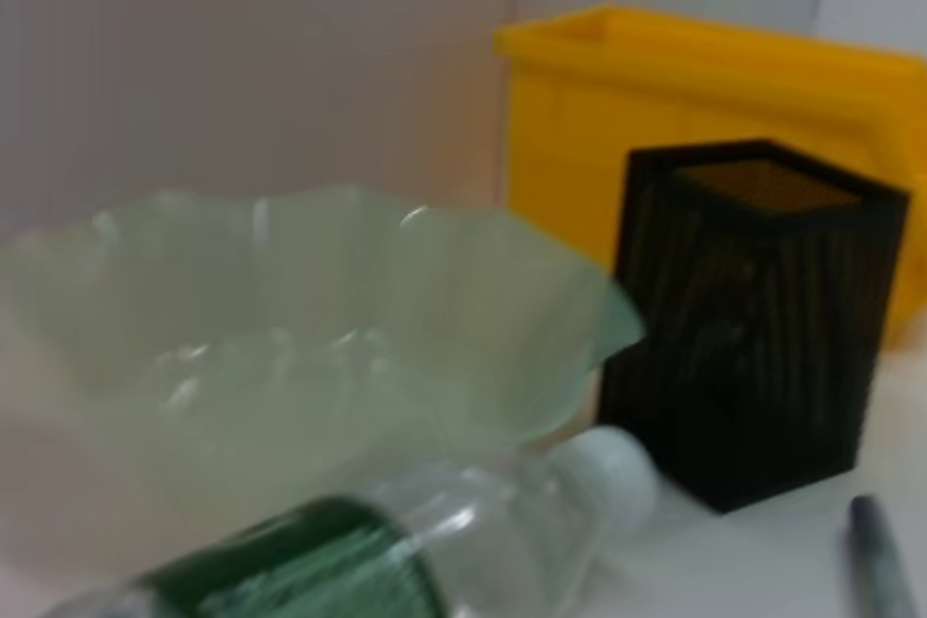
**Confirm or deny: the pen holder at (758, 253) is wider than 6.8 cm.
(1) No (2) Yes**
(2) Yes

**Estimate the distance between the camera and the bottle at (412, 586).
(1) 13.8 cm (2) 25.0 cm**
(2) 25.0 cm

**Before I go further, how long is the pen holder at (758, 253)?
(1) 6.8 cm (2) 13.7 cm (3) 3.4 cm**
(2) 13.7 cm

